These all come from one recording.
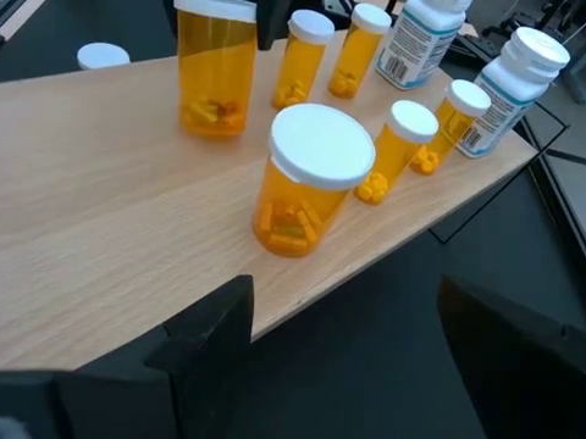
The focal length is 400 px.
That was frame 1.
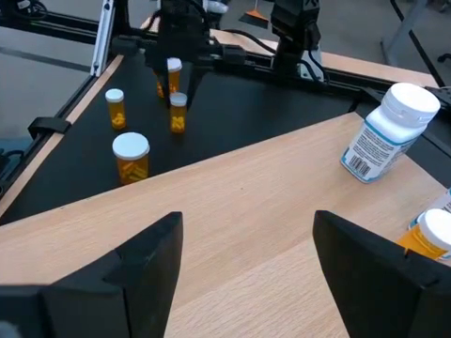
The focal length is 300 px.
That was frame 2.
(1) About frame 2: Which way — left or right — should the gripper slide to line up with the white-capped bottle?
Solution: right
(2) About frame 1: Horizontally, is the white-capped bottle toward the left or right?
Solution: right
